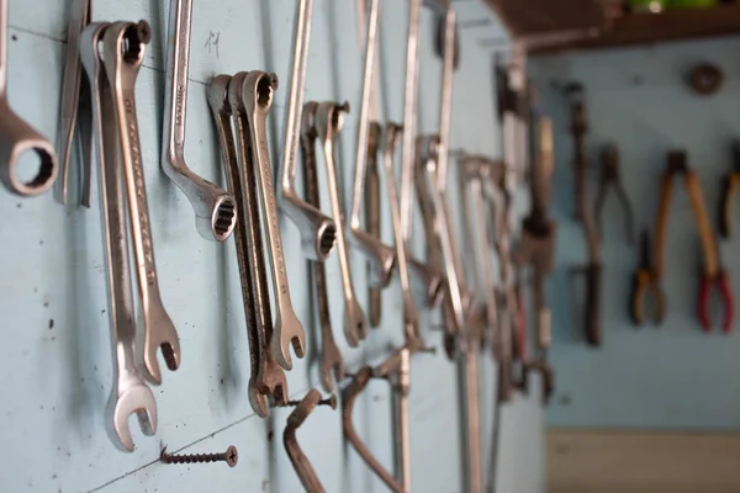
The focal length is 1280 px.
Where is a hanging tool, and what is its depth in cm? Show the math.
Location: (586, 215)
Edges: (574, 84), (596, 345)
Span in the image = √((596 - 574)² + (345 - 84)²) = 262 px
True span ≈ 32.9 cm
Depth = focal length × true span / span in the image = 1280 × 32.9 / 262 = 160.7 cm
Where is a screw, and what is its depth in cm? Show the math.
Location: (201, 457)
Edges: (159, 457), (238, 456)
Span in the image = √((238 - 159)² + (457 - 456)²) = 79 px
True span ≈ 3.8 cm
Depth = focal length × true span / span in the image = 1280 × 3.8 / 79 = 61.6 cm
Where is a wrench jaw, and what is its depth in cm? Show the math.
Location: (127, 407)
Edges: (123, 450), (136, 376)
Span in the image = √((136 - 123)² + (450 - 376)²) = 75 px
True span ≈ 3.3 cm
Depth = focal length × true span / span in the image = 1280 × 3.3 / 75 = 56.3 cm
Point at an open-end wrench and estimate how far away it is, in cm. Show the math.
Location: (115, 260)
Edges: (96, 24), (130, 449)
Span in the image = √((130 - 96)² + (449 - 24)²) = 426 px
True span ≈ 18.9 cm
Depth = focal length × true span / span in the image = 1280 × 18.9 / 426 = 56.8 cm
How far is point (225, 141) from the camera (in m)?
0.670
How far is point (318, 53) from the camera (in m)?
0.816
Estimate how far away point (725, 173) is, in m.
1.573
